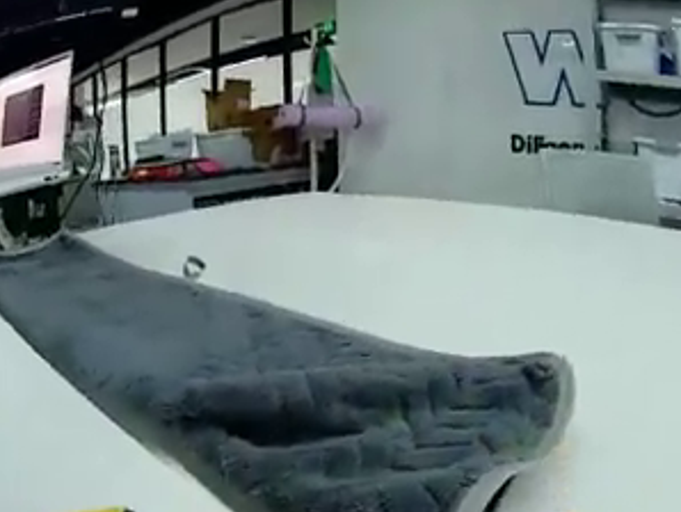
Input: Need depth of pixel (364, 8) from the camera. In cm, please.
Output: Roughly 271.7 cm from the viewpoint.
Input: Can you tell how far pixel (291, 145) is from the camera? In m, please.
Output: 2.981 m or so.
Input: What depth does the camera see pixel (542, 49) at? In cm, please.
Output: It's roughly 233.8 cm from the lens.
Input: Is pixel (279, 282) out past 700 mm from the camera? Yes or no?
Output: No.
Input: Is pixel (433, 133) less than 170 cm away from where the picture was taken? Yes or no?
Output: No.
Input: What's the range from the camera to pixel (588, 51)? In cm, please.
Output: Looks like 219.3 cm.
